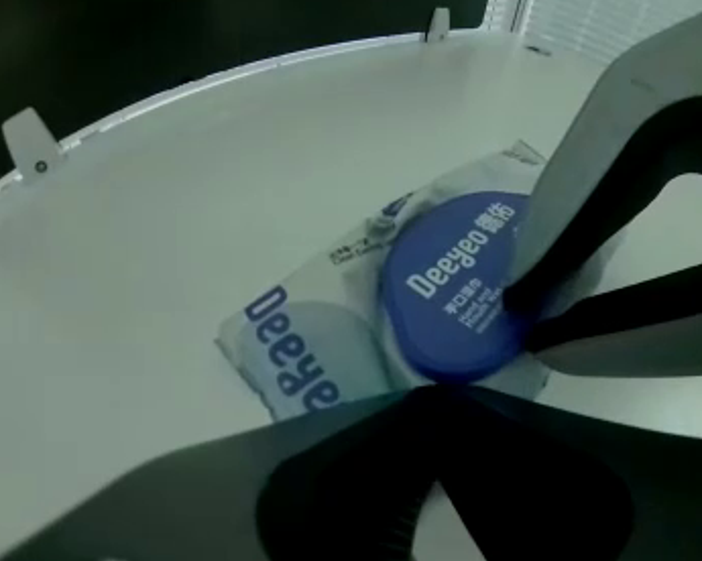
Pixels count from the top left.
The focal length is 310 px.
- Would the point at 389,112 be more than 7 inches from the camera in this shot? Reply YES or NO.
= YES
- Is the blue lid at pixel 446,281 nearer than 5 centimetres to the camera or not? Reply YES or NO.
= NO
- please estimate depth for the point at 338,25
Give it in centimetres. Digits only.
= 30
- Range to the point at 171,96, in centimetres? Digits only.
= 27
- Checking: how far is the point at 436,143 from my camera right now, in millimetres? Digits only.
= 216
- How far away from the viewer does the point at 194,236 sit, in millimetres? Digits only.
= 173
